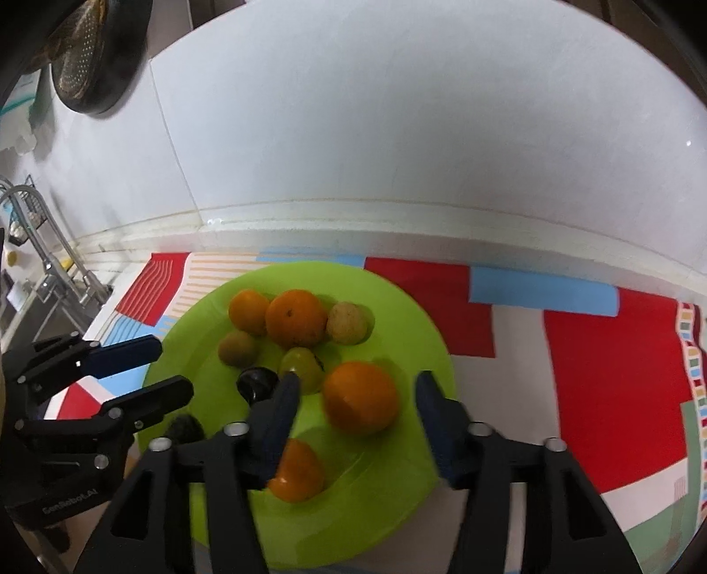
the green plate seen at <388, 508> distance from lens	10.2cm
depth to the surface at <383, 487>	11.2cm
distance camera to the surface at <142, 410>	8.9cm
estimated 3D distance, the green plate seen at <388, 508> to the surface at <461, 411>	6.5cm
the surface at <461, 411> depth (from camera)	8.6cm
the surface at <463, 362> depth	17.0cm
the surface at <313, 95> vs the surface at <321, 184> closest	the surface at <313, 95>
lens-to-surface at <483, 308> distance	19.3cm
